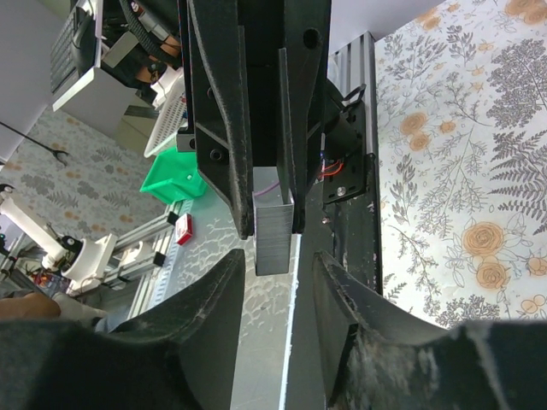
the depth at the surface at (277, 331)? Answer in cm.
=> Its depth is about 49.2 centimetres.
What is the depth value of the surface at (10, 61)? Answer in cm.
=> 203.6 centimetres from the camera.
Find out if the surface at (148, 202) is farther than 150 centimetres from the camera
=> Yes
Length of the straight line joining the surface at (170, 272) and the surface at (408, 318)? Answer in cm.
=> About 74.5 centimetres apart.
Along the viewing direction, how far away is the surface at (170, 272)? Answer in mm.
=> Looks like 772 millimetres.
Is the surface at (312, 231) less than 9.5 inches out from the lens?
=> No
